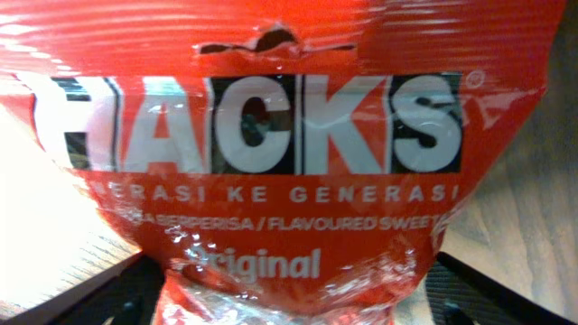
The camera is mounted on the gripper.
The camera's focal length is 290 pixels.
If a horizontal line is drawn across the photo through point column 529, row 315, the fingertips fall above it.
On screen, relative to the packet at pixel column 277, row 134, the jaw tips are lower.
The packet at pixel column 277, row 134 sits 5.5 centimeters from the gripper's fingertips.
